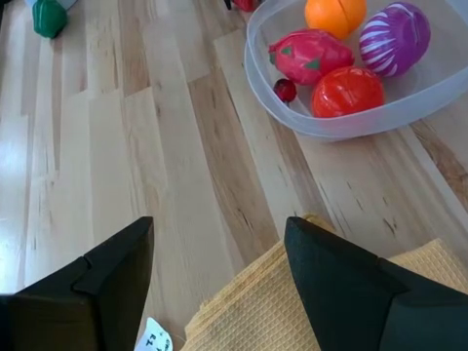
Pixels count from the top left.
Q: Where, right or left, would the pink fruit located at (307,53) be in a top-bottom flipped copy of the picture?
A: Right
Q: If the red tomato located at (348,90) slid a bit leftward in the camera's view, would the room between it and the gripper become smaller or larger?
A: Smaller
